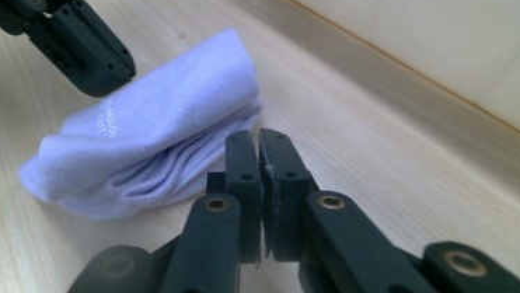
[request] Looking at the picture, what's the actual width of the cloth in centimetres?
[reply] 5.1
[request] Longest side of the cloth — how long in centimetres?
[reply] 8.8
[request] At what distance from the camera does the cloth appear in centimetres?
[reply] 11.2
